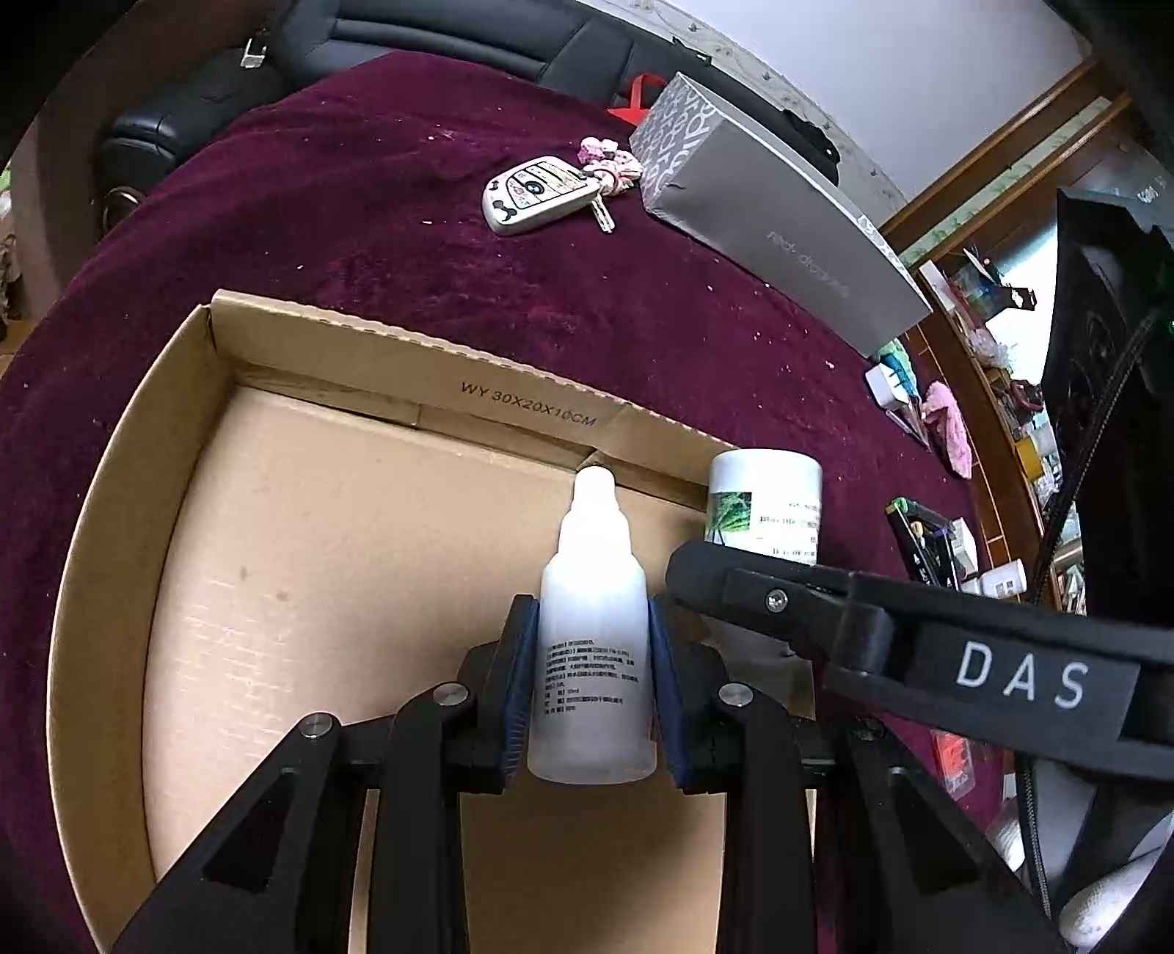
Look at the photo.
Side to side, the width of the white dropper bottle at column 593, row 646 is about 27 millimetres.
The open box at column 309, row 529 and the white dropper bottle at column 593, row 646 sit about 83 millimetres from each other.
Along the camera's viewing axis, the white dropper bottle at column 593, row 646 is 100 millimetres out.
